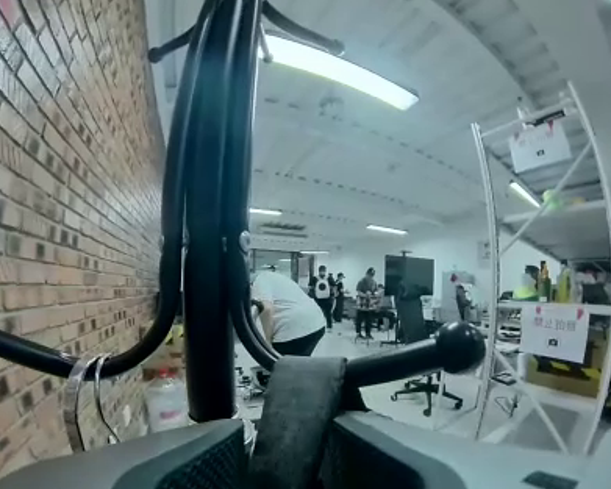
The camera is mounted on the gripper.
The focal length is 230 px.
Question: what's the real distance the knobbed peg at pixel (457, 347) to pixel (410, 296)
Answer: roughly 248 cm

